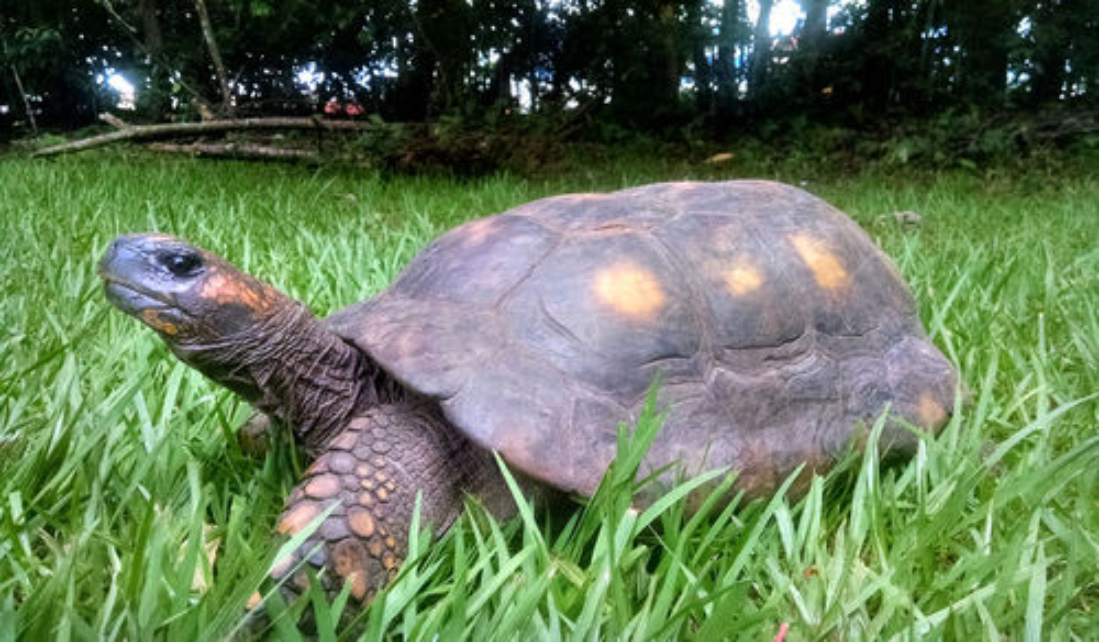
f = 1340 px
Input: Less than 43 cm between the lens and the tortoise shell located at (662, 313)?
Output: no
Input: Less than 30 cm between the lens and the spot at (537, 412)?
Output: no
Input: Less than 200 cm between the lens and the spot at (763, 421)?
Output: yes
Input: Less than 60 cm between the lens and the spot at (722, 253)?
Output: no
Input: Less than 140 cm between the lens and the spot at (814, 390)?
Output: yes
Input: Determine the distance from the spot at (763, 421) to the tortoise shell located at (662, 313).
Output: 3.2 in
